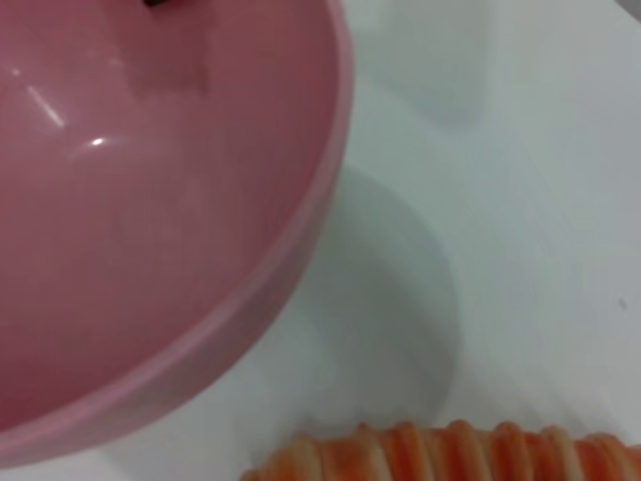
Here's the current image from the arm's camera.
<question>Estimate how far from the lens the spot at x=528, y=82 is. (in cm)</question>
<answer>30.6 centimeters.</answer>
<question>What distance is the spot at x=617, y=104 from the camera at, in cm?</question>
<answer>30.3 centimeters.</answer>
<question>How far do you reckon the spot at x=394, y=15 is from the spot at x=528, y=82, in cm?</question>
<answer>7.9 centimeters.</answer>
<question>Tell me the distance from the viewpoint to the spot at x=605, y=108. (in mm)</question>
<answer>301 millimeters.</answer>
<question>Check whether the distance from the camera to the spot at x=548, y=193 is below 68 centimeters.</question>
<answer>Yes.</answer>
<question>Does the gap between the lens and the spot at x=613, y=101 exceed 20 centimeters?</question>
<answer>Yes.</answer>
